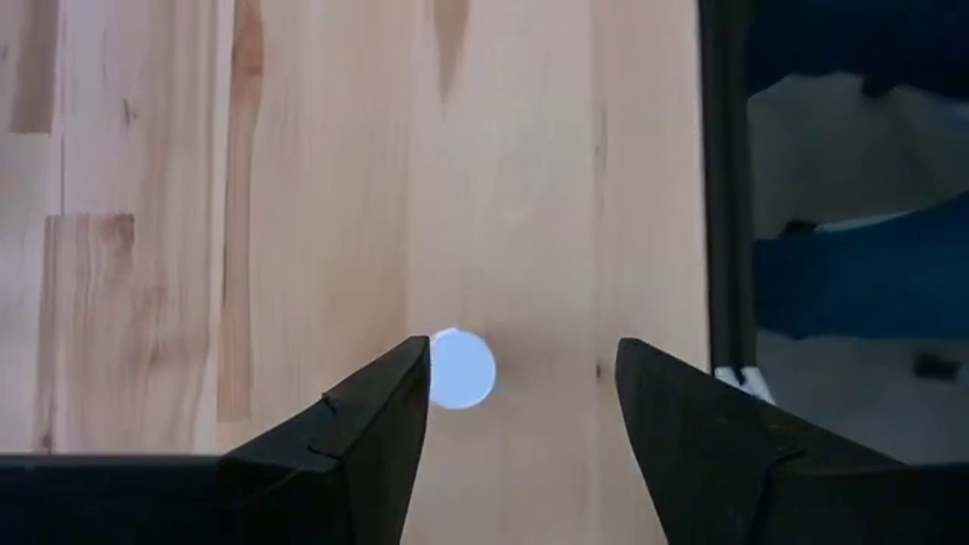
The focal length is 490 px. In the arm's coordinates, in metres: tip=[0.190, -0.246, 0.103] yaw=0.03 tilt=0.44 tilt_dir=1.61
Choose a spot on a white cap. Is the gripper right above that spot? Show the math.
White cap: pixel (459, 368)
Spot straight below the gripper: (512, 342)
Gap right in the image ~ -0.020 m
Gap up in the image ~ -0.006 m
Image right, in the arm's axes = (cos(yaw), sin(yaw)) = (cos(0.03), sin(0.03)) = (1.000, 0.030)
Image up, in the arm's axes = (-sin(yaw), cos(yaw)) = (-0.030, 1.000)
Move = gap right * image right + gap up * image up = -0.020 * (1.000, 0.030) + (-0.006) * (-0.030, 1.000) = (-0.020, -0.007) m
New position = tip + move = (0.190, -0.246) + (-0.020, -0.007) = (0.170, -0.253) m
Distance to move = sqrt((-0.020)**2 + (-0.007)**2) = 0.021 m
Lined up (within 0.02 m)? 0.021 >= 0.02, so no
